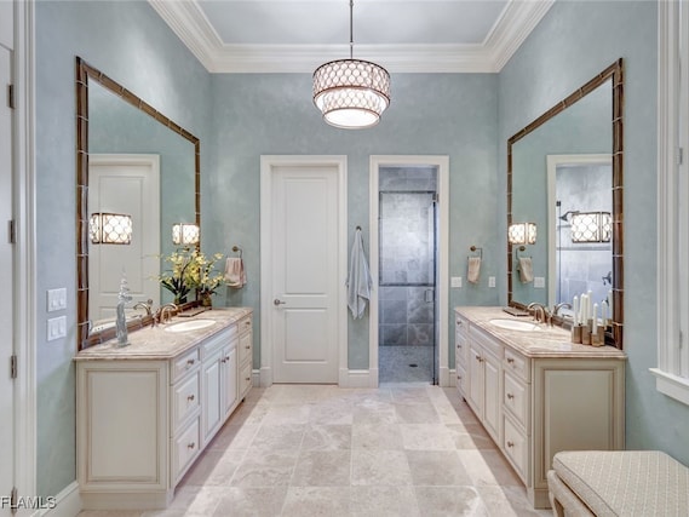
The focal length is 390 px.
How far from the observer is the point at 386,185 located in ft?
18.8

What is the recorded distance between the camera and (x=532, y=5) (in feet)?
9.61

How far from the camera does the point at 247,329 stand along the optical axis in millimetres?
3653

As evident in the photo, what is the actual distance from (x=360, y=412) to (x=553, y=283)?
6.26 ft

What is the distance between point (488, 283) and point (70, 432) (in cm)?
352

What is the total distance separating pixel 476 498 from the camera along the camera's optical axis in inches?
85.5

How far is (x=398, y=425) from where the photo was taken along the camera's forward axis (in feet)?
10.1

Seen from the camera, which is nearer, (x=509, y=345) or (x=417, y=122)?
(x=509, y=345)

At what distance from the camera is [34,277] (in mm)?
1872

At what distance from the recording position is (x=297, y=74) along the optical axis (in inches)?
156

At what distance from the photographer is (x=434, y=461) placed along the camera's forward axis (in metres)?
2.55

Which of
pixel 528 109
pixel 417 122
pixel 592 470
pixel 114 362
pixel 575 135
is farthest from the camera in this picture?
pixel 417 122

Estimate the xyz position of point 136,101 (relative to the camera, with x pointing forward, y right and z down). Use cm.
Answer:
(268, -141, -107)

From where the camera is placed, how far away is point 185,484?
7.79ft

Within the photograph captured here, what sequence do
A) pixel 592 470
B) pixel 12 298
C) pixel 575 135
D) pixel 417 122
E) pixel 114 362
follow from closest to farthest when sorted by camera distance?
1. pixel 592 470
2. pixel 12 298
3. pixel 114 362
4. pixel 575 135
5. pixel 417 122

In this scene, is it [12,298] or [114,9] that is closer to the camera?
[12,298]

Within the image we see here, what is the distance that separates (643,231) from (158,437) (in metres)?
2.75

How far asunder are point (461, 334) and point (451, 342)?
20.2 inches

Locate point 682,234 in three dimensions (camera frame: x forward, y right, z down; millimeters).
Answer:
(1656, 1501, -108)

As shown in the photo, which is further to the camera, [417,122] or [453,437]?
[417,122]

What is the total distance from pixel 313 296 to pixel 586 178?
2684 millimetres

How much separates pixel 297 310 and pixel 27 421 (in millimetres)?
2469

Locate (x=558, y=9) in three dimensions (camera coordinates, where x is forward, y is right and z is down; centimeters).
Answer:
(268, 152, -177)
